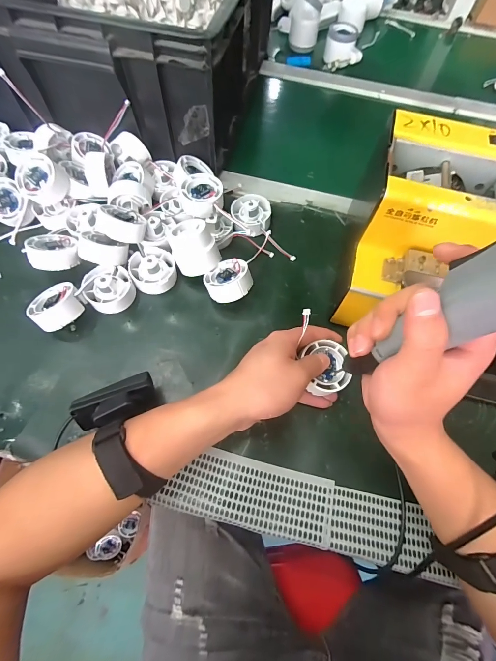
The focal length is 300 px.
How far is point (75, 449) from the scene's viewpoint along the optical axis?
238mm

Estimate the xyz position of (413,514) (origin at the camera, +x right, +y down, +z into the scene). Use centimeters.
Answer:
(14.8, 16.4, 26.8)

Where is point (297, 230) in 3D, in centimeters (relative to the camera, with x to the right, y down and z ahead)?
(6.9, -13.9, 42.7)

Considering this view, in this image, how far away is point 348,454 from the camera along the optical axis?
0.303m

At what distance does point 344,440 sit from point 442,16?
1024 millimetres

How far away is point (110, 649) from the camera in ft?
2.666

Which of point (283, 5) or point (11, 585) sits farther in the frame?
point (283, 5)

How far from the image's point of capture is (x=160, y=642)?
0.349 metres

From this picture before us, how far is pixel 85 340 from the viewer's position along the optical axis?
351 mm

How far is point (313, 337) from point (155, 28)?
0.353 m

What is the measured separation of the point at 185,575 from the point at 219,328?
299mm

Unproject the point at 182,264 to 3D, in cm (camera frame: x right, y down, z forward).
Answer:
(-8.1, -8.1, 38.0)

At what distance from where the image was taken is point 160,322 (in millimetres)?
362

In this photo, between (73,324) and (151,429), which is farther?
(73,324)

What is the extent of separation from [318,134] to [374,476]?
1.435m

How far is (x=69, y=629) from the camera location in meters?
0.794

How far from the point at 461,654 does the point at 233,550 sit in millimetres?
325

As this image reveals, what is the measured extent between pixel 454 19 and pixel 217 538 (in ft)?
3.843

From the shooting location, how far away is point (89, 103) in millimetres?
433

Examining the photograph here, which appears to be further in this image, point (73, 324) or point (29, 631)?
point (29, 631)

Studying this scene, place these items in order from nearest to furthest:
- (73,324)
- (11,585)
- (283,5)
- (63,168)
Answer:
(11,585) → (73,324) → (63,168) → (283,5)

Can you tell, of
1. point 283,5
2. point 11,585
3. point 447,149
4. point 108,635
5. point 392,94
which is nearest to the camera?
point 11,585

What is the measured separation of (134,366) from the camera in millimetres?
335
